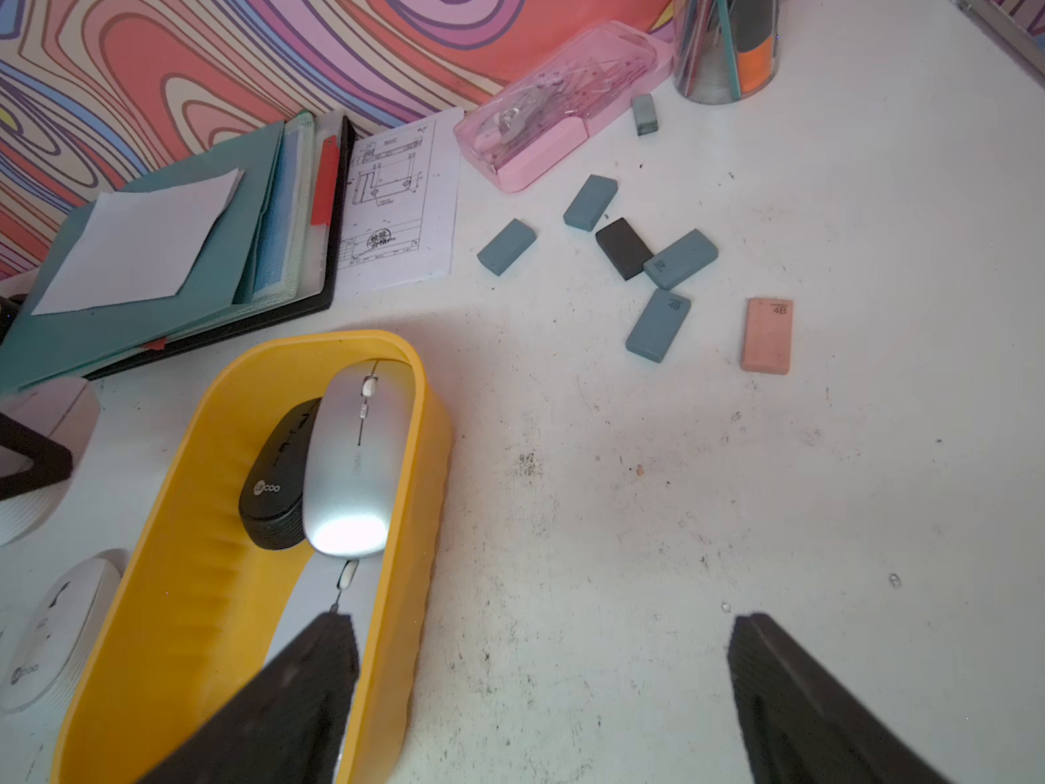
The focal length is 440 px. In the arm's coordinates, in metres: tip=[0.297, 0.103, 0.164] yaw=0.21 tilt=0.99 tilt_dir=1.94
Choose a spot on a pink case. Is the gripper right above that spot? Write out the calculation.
Pink case: pixel (552, 109)
Where the gripper would land: (626, 646)
Error right in the picture ~ -0.035 m
Error up in the picture ~ 0.411 m
Picture right, in the arm's axes = (cos(yaw), sin(yaw)) = (cos(0.21), sin(0.21)) = (0.978, 0.208)
Picture up, in the arm's axes = (-sin(yaw), cos(yaw)) = (-0.208, 0.978)
Move = error right * picture right + error up * picture up = -0.035 * (0.978, 0.208) + 0.411 * (-0.208, 0.978) = (-0.120, 0.395) m
Goal = tip + move = (0.297, 0.103) + (-0.120, 0.395) = (0.177, 0.498) m
Length of the move = sqrt((-0.120)**2 + 0.395**2) = 0.413 m
Lined up (within 0.02 m)? 0.413 >= 0.02, so no
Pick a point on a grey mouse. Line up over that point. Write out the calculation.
Grey mouse: pixel (367, 402)
Where the gripper would land: (626, 646)
Error right in the picture ~ -0.137 m
Error up in the picture ~ 0.118 m
Picture right, in the arm's axes = (cos(yaw), sin(yaw)) = (cos(0.21), sin(0.21)) = (0.978, 0.208)
Picture up, in the arm's axes = (-sin(yaw), cos(yaw)) = (-0.208, 0.978)
Move = error right * picture right + error up * picture up = -0.137 * (0.978, 0.208) + 0.118 * (-0.208, 0.978) = (-0.159, 0.087) m
Goal = tip + move = (0.297, 0.103) + (-0.159, 0.087) = (0.138, 0.190) m
Length of the move = sqrt((-0.159)**2 + 0.087**2) = 0.181 m
Lined up to begin with (within 0.02 m)? 0.181 >= 0.02, so no
